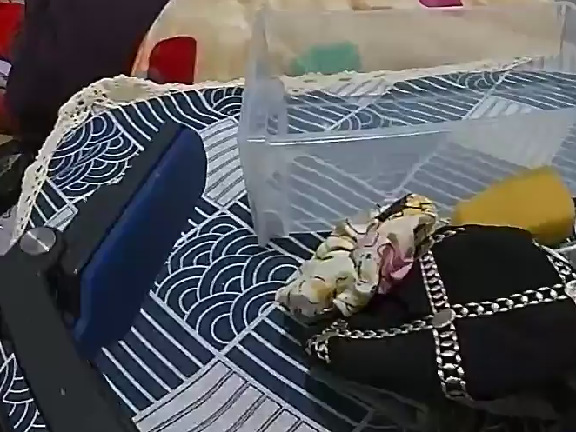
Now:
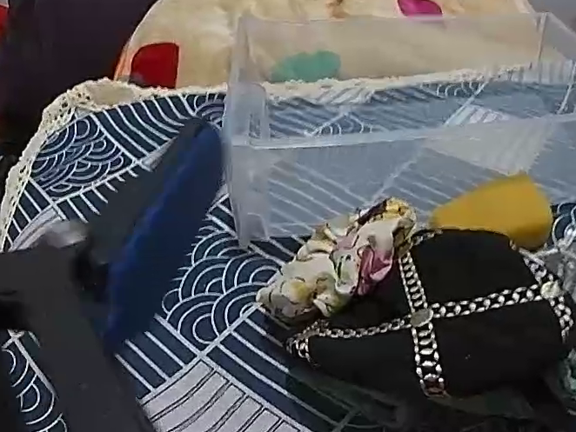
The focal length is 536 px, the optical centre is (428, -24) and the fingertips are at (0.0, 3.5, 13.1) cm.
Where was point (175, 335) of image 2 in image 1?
[192, 334]
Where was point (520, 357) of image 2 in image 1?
[543, 359]
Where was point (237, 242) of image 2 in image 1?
[256, 240]
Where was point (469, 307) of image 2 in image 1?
[492, 307]
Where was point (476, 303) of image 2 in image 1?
[499, 303]
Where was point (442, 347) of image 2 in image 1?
[464, 349]
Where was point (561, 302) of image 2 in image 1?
out of view
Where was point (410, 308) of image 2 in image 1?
[431, 308]
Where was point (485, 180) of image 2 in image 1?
[507, 173]
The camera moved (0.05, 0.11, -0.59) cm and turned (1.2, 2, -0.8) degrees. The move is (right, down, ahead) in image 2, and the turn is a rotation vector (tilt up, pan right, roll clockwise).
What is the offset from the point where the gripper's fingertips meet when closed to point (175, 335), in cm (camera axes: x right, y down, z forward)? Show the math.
In image 1: (192, 334)
Lens distortion: too large to triangulate
Depth by eye: about 19.7 cm
Right of the camera: about -12.4 cm
Down from the camera: about 17.6 cm
From the fingertips = (right, down, depth) - fingertips = (-12.4, 17.6, 19.7) - (0.0, 3.5, 13.1) = (-12.4, 14.1, 6.6) cm
Between the fingers? no
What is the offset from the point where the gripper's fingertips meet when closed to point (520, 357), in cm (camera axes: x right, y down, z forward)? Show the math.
In image 1: (543, 359)
Lens distortion: too large to triangulate
Depth by eye: about 14.2 cm
Right of the camera: about 3.1 cm
Down from the camera: about 12.6 cm
From the fingertips = (right, down, depth) - fingertips = (3.1, 12.6, 14.2) - (0.0, 3.5, 13.1) = (3.1, 9.1, 1.1) cm
Between the fingers? no
